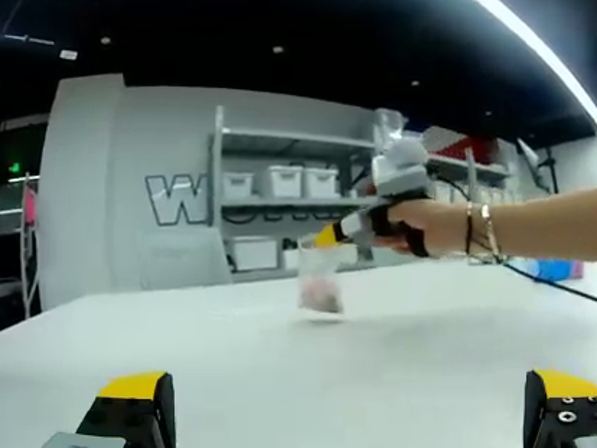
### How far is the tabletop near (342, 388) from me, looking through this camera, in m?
Somewhere near 0.224 meters.

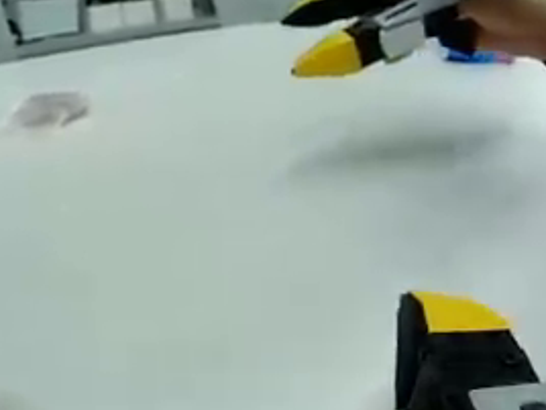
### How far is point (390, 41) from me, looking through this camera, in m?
Somewhere near 0.285 meters.

